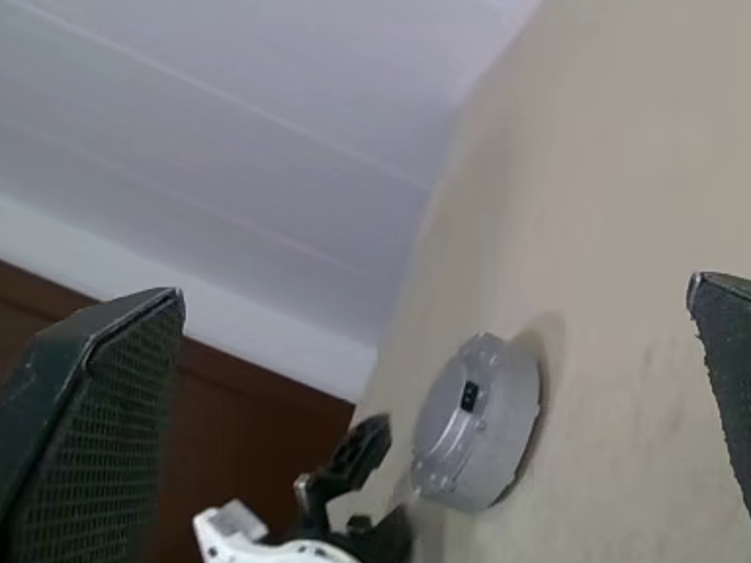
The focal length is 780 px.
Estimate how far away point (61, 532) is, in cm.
6.5
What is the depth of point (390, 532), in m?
0.467
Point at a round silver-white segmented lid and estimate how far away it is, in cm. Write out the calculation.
Location: (480, 413)
Endpoints: (447, 504), (504, 342)
Size in pixels = √((504 - 447)² + (504 - 342)²) = 172 px
Real size ≈ 8.5 cm
Distance from the camera = focal length · real size / size in pixels = 780 · 8.5 / 172 = 38.5 cm
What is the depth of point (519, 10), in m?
0.797
